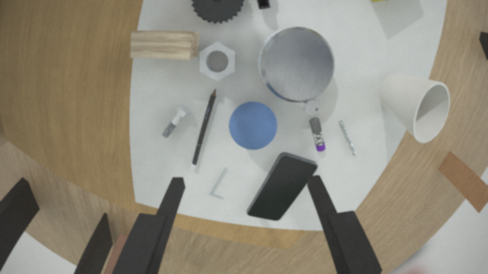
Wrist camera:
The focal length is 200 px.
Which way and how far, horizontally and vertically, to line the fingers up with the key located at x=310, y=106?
3.4 inches right / 1.0 inches up.
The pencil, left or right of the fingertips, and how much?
2.2 inches left.
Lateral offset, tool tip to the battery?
3.8 inches right.
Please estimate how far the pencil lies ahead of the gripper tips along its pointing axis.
4.4 inches.
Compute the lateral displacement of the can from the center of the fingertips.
2.1 inches right.
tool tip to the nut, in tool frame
1.6 inches left / 2.9 inches up / 3.8 inches forward.
